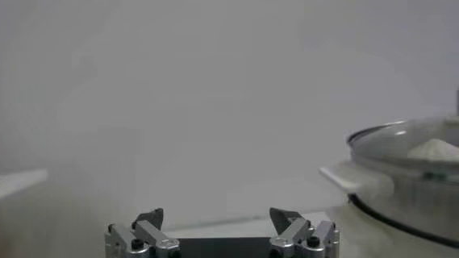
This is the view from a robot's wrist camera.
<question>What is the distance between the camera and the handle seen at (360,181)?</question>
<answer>about 0.26 metres</answer>
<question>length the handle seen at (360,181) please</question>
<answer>about 0.08 metres</answer>
